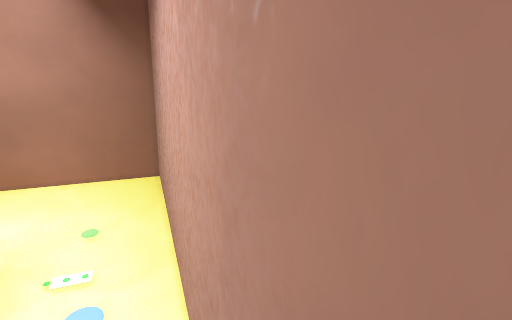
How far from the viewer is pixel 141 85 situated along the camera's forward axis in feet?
9.66

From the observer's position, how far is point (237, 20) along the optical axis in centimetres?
47.5

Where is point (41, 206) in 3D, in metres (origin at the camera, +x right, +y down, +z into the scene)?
(-1.881, 0.408, 2.591)

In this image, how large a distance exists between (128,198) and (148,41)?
1.51 metres

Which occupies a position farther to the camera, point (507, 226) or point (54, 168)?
point (54, 168)

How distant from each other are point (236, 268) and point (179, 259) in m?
1.36

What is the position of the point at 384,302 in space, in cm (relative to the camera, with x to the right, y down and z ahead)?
(9.6, 10.6, 22.1)

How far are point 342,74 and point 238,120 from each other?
286 mm

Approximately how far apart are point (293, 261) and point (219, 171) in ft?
1.16

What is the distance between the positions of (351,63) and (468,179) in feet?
0.40

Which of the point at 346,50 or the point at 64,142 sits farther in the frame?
the point at 64,142

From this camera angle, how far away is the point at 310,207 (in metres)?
0.31

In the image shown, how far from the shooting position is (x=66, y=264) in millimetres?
1931

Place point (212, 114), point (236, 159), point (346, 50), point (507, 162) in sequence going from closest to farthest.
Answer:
point (507, 162), point (346, 50), point (236, 159), point (212, 114)

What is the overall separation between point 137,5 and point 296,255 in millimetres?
3029

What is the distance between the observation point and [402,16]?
186mm

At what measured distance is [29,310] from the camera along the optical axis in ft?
5.21

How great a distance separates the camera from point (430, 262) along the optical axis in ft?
0.60

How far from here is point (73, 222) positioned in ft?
7.82

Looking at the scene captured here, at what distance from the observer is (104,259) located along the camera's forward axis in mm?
1993

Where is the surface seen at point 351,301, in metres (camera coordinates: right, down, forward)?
(0.083, 0.124, 0.258)

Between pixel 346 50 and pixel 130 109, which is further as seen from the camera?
pixel 130 109

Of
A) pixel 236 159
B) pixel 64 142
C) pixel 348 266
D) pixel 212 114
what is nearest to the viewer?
pixel 348 266
